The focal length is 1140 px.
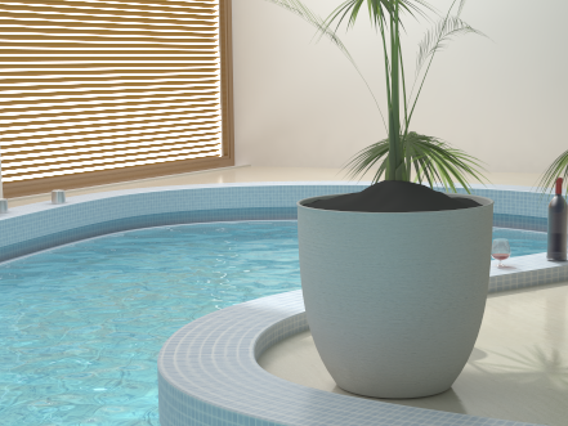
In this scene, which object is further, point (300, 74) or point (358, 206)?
point (300, 74)

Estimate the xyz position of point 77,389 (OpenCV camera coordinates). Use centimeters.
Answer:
(-90, 77, 492)

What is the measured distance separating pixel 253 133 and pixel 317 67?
1167 mm

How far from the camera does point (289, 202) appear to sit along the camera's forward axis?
1065 cm

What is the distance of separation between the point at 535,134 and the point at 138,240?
4.76 meters

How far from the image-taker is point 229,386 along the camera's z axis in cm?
370

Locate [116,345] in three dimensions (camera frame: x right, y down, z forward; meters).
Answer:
(-0.85, 0.68, 5.75)

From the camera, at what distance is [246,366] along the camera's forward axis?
3.97m

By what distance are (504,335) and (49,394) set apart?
194 cm

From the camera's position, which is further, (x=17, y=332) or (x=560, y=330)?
(x=17, y=332)

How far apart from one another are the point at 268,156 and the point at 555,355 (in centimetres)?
956

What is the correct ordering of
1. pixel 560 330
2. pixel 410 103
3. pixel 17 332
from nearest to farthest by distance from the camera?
pixel 560 330
pixel 17 332
pixel 410 103

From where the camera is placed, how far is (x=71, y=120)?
11749 millimetres

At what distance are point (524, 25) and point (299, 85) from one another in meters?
2.71

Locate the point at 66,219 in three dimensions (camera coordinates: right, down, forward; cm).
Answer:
(-178, 5, 925)

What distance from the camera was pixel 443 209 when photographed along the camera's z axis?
3754 mm

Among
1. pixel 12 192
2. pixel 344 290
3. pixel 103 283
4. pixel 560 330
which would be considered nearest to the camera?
pixel 344 290

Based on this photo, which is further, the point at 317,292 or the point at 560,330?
the point at 560,330

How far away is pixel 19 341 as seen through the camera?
230 inches

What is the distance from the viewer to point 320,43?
1331cm

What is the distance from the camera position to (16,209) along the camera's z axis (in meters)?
9.01

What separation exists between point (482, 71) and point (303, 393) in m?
9.24

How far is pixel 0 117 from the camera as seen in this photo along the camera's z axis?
35.6 feet
